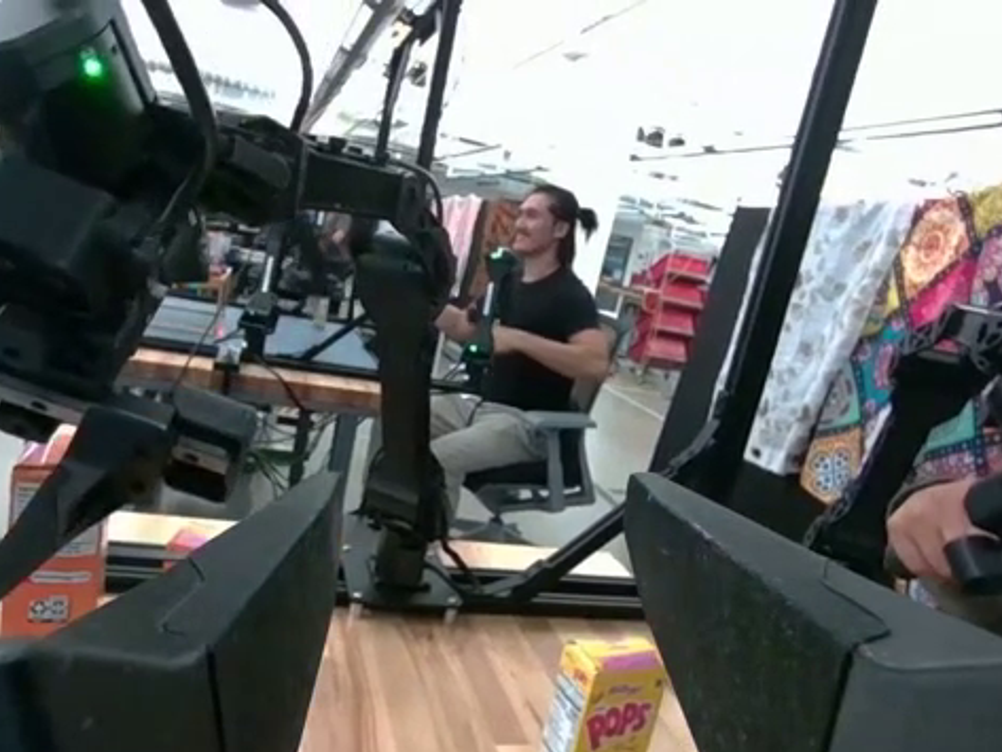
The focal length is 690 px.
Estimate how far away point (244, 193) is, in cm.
34.9
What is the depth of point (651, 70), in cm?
478.8
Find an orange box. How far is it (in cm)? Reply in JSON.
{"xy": [56, 596], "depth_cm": 32.6}
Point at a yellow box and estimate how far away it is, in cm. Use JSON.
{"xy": [611, 676], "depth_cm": 51.5}
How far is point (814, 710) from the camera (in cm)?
6.2
